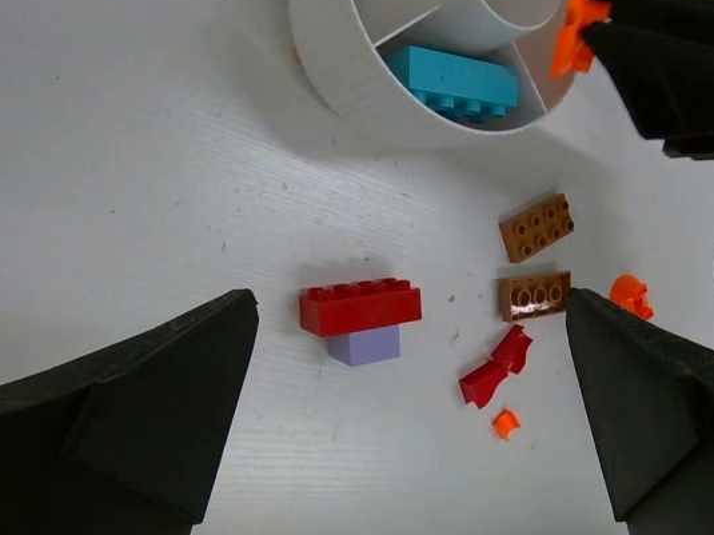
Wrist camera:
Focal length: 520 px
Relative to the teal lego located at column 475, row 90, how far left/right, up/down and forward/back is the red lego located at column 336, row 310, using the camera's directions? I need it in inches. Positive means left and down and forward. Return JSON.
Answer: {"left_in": 2.8, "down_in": 4.3, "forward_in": 1.1}
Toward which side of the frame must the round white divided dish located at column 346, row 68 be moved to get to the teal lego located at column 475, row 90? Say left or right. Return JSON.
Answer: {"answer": "right"}
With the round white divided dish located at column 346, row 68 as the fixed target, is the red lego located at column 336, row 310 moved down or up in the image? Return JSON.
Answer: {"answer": "up"}
